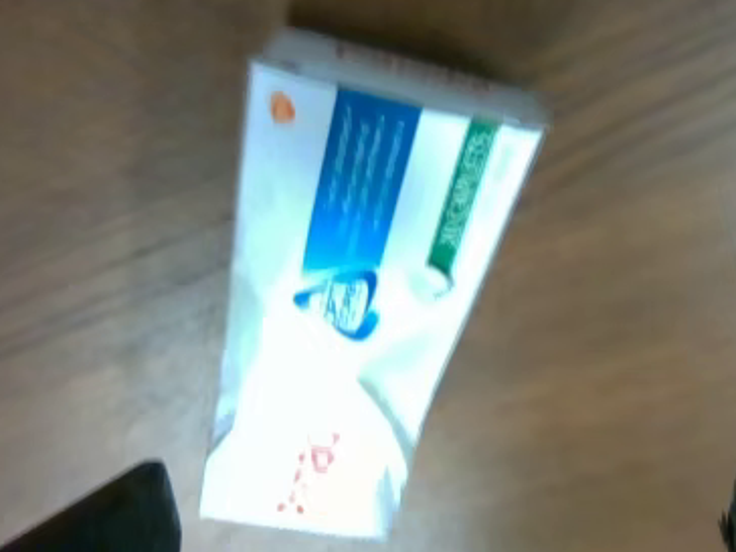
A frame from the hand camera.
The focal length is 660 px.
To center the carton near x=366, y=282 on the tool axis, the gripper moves 1.7 cm left and 1.2 cm up.
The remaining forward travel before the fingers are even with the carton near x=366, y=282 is 4.2 cm.
